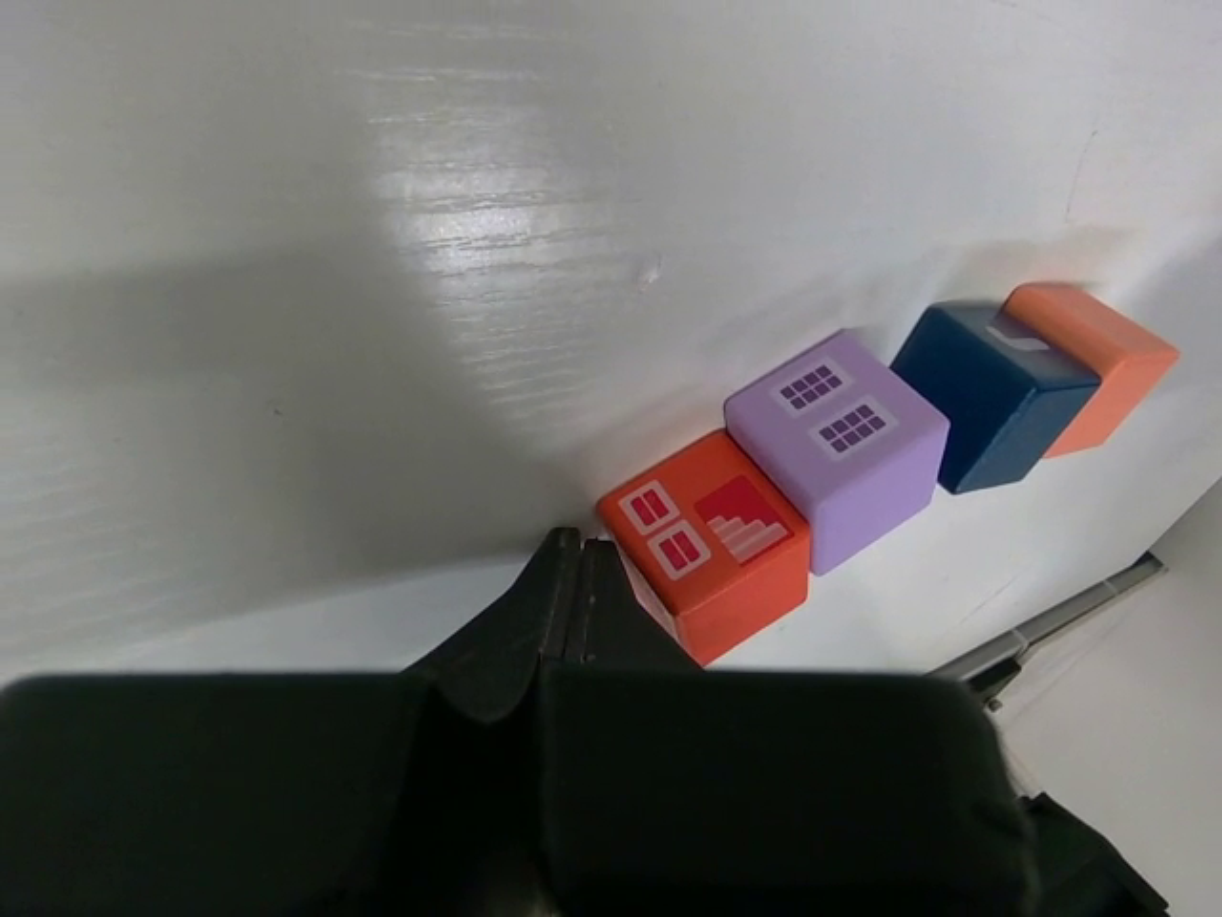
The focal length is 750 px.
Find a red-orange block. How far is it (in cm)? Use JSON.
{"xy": [701, 524], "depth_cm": 13.8}
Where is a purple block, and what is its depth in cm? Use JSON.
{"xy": [854, 457], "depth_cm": 13.3}
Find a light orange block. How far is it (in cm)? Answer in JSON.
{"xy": [1131, 358], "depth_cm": 15.9}
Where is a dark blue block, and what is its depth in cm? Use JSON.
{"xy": [1007, 390], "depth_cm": 14.9}
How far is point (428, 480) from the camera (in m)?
0.119
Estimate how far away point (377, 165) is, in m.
0.082
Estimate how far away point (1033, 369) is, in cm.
14.7
